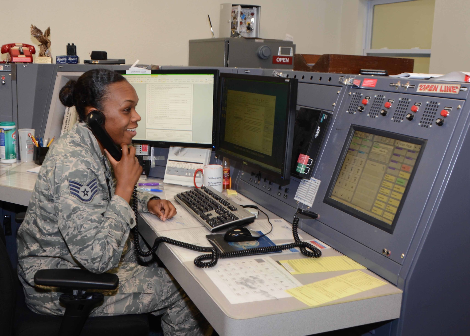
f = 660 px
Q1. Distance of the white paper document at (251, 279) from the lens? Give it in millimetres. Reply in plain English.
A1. From the lens, the white paper document at (251, 279) is about 1724 millimetres away.

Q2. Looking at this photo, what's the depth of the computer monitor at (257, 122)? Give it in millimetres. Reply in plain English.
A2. The computer monitor at (257, 122) appears at a camera distance of 2205 millimetres.

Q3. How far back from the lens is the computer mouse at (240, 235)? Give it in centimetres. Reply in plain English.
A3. The camera is separated from the computer mouse at (240, 235) by 193.5 centimetres.

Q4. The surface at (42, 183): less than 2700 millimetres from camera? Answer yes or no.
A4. yes

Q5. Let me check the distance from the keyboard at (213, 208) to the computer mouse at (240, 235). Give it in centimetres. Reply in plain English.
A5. Measured point to point, the keyboard at (213, 208) and the computer mouse at (240, 235) are 23.7 centimetres apart.

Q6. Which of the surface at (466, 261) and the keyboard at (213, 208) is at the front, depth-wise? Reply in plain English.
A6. Of the surface at (466, 261) and the keyboard at (213, 208), nearest the camera position is the surface at (466, 261).

